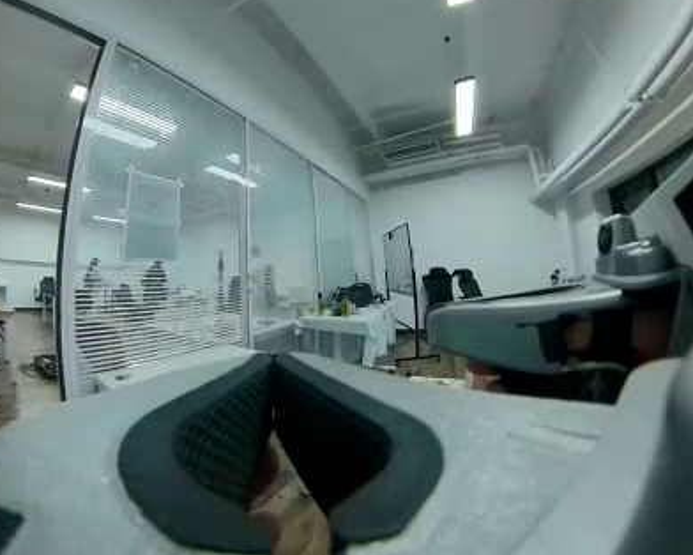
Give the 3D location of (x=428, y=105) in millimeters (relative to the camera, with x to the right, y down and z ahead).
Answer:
(1301, -2375, 3403)

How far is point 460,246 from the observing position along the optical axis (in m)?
4.504

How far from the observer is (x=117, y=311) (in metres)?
0.892

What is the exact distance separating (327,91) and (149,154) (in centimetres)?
281.5

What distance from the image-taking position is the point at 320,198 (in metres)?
2.879

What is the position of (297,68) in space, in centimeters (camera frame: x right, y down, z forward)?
(-44.2, -241.2, 248.1)

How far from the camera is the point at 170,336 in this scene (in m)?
1.153

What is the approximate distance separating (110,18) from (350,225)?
3.469 m

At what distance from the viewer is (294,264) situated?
2.278 metres

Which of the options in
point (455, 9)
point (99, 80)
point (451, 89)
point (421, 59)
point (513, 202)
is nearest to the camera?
point (99, 80)

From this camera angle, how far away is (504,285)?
4305mm

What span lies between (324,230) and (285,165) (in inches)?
35.69

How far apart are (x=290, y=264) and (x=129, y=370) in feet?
4.913

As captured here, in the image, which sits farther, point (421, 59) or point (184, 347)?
point (421, 59)

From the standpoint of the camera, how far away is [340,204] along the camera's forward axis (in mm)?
3461

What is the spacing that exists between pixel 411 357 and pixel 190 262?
2905 mm

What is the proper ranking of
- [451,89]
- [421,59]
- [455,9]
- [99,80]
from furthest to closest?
1. [451,89]
2. [421,59]
3. [455,9]
4. [99,80]

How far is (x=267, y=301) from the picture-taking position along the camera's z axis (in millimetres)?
1907

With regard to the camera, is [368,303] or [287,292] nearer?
[287,292]

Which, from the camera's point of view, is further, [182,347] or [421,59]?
[421,59]

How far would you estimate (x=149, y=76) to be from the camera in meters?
0.903

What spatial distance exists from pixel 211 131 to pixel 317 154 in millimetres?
1654

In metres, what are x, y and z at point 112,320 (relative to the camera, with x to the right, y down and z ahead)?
(-0.967, 0.235, 0.869)
